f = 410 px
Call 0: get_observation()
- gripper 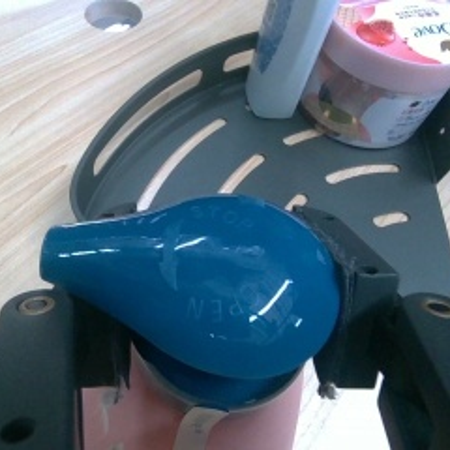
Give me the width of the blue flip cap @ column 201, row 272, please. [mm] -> roughly 46 mm
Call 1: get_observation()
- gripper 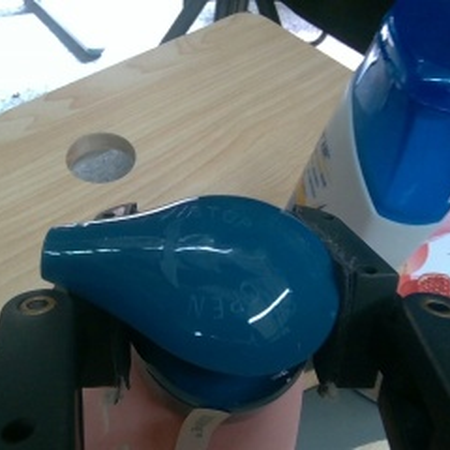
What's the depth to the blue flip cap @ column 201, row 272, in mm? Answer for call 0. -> 73 mm.
